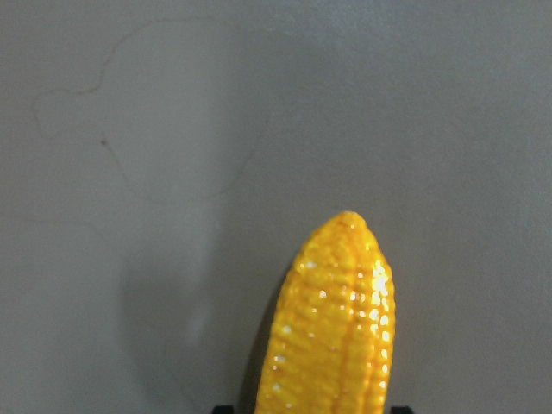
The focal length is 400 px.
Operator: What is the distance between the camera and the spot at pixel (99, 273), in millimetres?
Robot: Approx. 148 millimetres.
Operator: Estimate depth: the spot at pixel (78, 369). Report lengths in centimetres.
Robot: Approx. 15.0 centimetres.
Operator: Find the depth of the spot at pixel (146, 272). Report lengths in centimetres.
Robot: Approx. 14.9 centimetres.
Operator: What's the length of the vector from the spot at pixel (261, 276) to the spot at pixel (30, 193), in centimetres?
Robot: Approx. 9.0 centimetres.
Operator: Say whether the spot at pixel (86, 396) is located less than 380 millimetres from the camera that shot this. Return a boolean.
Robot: True
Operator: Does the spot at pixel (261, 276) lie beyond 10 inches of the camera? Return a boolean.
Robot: False
